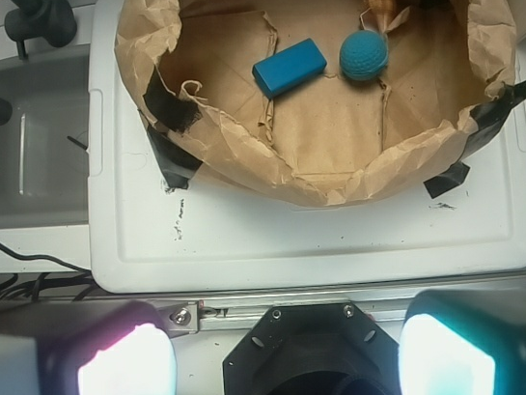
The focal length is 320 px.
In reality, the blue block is 0.032 m wide.
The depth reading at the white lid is 0.280 m.
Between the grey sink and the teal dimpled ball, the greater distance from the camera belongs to the grey sink.
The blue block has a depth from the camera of 0.274 m.
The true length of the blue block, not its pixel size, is 0.063 m.
